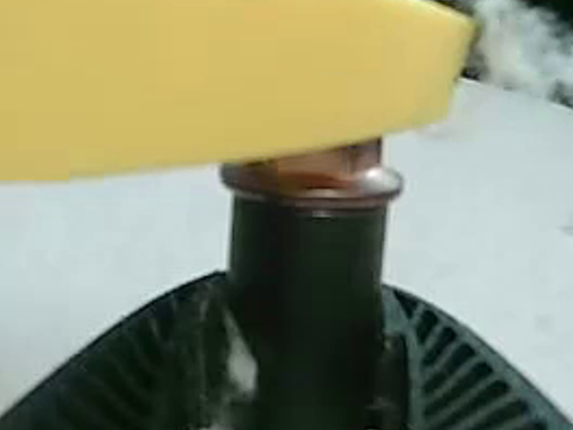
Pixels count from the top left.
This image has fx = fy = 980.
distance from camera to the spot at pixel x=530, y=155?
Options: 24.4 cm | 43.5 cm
43.5 cm
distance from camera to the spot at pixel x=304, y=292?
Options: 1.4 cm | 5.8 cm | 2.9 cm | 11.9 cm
11.9 cm
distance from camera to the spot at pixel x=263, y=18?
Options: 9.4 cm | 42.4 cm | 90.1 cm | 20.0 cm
9.4 cm
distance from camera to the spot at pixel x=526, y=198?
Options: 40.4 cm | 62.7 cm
40.4 cm
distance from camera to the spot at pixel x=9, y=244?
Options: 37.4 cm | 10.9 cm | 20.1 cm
37.4 cm
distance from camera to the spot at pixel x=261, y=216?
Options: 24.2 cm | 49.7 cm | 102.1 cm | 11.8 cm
11.8 cm
